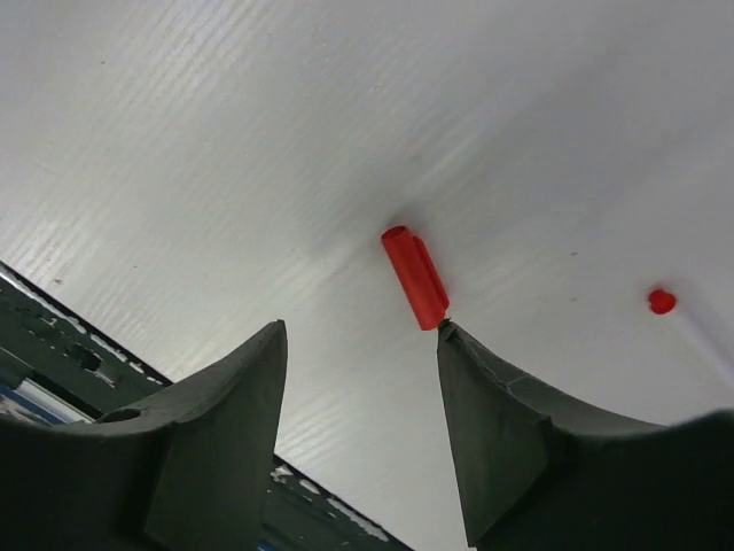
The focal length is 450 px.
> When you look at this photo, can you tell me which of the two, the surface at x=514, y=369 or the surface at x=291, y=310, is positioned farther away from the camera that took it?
The surface at x=291, y=310, it's more distant.
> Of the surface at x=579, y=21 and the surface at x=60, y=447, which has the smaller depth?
The surface at x=60, y=447, by the look of it.
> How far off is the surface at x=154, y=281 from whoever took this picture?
The surface at x=154, y=281 sits about 7 inches away.
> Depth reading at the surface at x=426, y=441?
Looks like 9 inches.
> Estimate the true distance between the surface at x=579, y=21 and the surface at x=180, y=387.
Looks like 6 inches.
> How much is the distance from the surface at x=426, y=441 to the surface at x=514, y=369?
It comes to 5 inches.
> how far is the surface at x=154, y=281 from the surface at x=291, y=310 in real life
About 2 inches apart.
